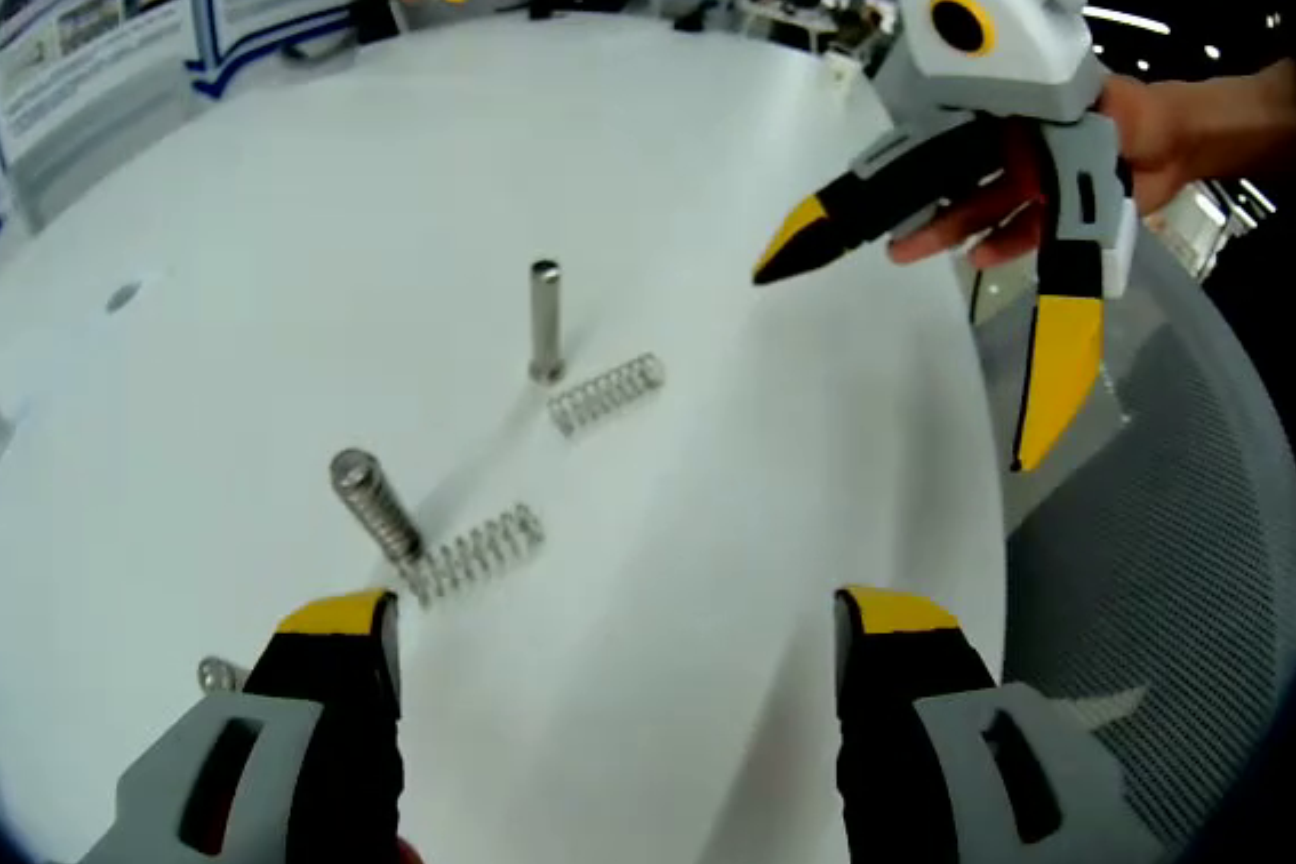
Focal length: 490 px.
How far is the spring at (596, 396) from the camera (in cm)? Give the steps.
Physical span ≈ 5.4 cm
Opposite edges: (553, 420), (660, 363)
Span in pixels = √((660 − 553)² + (420 − 363)²) = 121 px
Distance from the camera = focal length × physical span / span in pixels = 490 × 5.4 / 121 = 21.9 cm
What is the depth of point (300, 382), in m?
0.203
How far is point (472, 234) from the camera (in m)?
0.295
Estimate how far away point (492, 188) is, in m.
0.340
